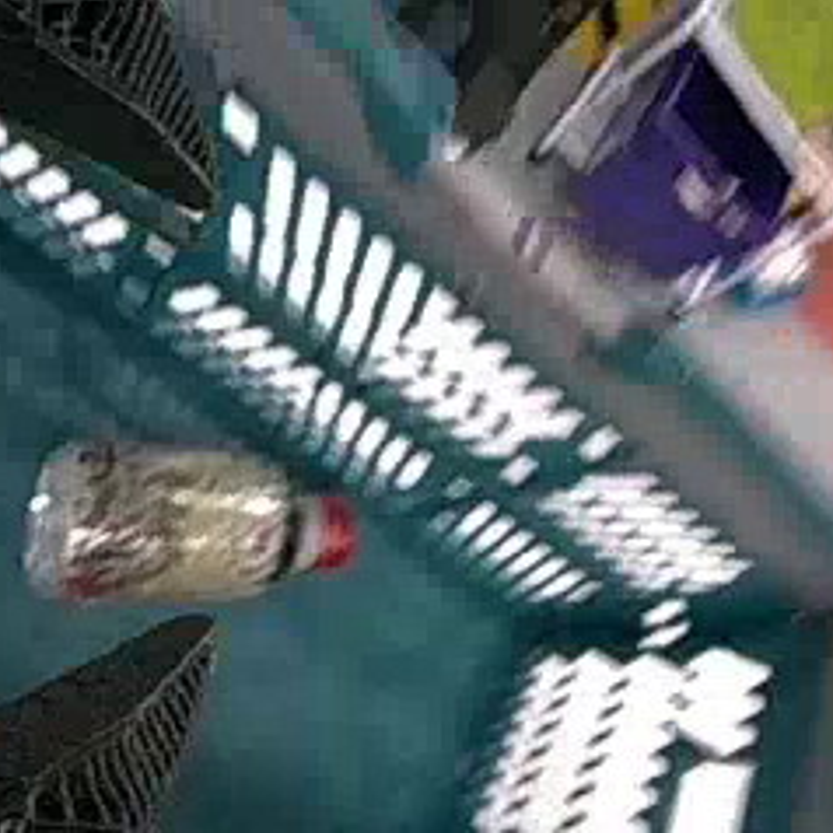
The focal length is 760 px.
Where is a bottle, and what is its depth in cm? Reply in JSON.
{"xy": [166, 526], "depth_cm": 30.7}
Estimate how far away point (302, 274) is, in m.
0.288
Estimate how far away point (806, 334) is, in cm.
259.5
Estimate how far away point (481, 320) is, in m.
0.265
